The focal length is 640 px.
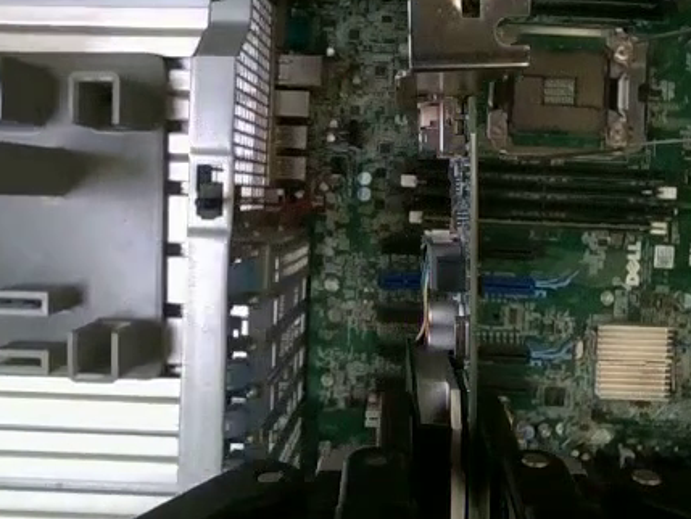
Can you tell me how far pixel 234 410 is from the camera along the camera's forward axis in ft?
0.897

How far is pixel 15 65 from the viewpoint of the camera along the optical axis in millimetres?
380

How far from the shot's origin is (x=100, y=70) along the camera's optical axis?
40.5 cm

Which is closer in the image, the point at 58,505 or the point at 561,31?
the point at 561,31

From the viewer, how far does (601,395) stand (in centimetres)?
36.8

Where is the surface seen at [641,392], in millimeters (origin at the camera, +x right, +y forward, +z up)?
(174, 364, -78)

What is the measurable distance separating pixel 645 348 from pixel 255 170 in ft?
0.802

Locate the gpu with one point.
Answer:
[469, 245]

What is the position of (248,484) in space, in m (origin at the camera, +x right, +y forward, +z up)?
(-0.015, 0.101, -0.035)

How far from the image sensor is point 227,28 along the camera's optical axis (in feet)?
0.791

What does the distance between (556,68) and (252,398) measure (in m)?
0.248

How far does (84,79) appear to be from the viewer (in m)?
0.368

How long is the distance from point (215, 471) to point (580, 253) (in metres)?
0.238

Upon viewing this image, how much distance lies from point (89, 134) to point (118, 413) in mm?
180

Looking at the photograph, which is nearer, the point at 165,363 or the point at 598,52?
the point at 598,52

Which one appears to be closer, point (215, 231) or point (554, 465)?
point (554, 465)

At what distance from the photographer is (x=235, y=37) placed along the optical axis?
23.7 cm

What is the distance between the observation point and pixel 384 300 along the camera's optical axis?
15.07 inches
